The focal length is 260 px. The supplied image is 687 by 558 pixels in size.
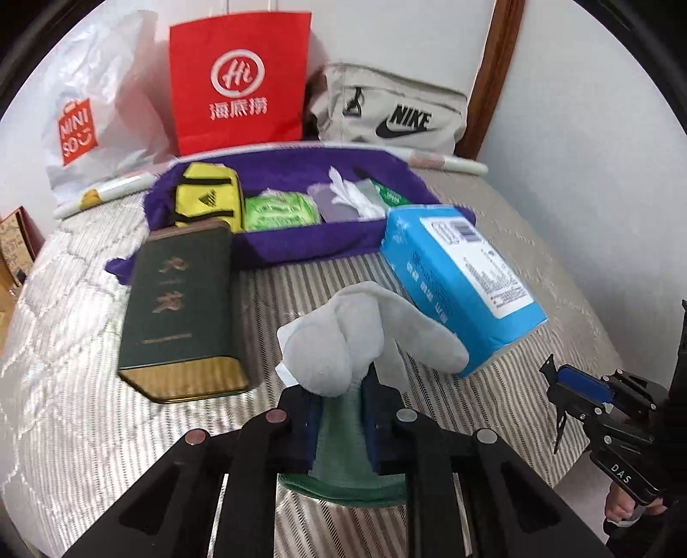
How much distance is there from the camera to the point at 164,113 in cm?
30.6

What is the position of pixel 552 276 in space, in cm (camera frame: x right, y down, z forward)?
(34.1, -3.3, 32.1)

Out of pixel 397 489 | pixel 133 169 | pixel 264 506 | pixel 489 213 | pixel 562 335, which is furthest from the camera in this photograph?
pixel 489 213

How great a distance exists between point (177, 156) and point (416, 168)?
45.0 centimetres

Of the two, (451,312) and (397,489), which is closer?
(397,489)

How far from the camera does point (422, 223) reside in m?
0.222

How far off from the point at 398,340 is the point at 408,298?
0.374 ft

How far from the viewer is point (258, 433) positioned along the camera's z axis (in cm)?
6.7

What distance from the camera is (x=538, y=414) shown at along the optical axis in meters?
0.182

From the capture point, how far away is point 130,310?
126mm

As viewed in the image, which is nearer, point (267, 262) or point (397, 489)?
point (397, 489)

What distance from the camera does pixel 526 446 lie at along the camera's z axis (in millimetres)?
163

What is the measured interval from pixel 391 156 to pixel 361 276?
24.8 cm

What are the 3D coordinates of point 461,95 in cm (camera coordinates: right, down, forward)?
(26.9, -44.7, 40.8)

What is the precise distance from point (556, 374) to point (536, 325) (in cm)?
4.7

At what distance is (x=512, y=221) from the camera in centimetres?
40.2

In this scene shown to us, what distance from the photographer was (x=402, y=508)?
132 mm
